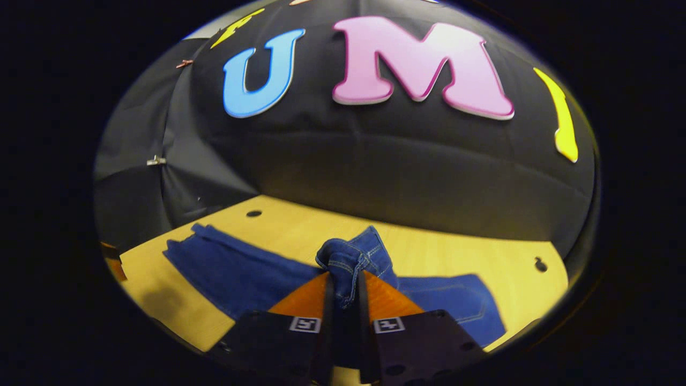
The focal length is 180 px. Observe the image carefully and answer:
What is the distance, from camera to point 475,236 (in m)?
0.354

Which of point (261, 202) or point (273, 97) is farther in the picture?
point (261, 202)

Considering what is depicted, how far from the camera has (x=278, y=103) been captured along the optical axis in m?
0.346

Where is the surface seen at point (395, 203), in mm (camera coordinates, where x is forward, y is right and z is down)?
(401, 124, 19)

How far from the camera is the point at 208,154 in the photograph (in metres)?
0.502

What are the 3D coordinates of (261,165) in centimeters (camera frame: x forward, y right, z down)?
(47.7, -25.3, -11.1)

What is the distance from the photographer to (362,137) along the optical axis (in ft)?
1.114

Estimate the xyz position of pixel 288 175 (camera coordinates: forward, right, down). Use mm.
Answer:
(465, -159, -71)

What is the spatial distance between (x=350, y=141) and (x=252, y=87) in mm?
338

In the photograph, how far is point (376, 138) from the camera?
330mm

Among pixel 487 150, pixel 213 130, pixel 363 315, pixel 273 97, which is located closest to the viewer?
pixel 363 315

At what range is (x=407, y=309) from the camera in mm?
75

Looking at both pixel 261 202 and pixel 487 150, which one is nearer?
pixel 487 150

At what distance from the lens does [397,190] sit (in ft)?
1.240

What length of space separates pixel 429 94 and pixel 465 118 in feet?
0.286

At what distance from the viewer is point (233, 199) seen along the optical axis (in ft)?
1.891

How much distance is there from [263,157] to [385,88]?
389 mm

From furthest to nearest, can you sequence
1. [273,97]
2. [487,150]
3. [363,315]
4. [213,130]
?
[213,130] → [273,97] → [487,150] → [363,315]

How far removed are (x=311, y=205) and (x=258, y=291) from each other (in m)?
0.336

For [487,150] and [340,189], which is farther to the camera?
[340,189]

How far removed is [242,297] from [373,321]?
0.775 ft

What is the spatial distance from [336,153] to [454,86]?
31.1 cm

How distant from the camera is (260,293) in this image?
20.3 centimetres
